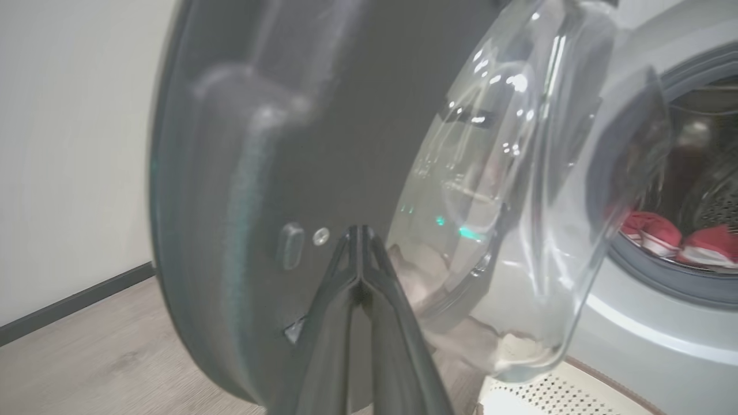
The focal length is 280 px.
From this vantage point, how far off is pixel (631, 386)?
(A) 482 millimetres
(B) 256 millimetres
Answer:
(A) 482 millimetres
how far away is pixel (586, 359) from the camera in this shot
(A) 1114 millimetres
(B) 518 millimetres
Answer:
(B) 518 millimetres
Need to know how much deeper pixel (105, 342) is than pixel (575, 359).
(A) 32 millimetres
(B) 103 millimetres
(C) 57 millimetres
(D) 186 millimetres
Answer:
(B) 103 millimetres
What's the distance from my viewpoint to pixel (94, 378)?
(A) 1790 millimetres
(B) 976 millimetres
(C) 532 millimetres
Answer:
(C) 532 millimetres
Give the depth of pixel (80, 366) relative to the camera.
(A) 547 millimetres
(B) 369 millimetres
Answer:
(A) 547 millimetres
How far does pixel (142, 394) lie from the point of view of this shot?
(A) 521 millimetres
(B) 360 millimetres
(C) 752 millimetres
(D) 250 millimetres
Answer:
(A) 521 millimetres
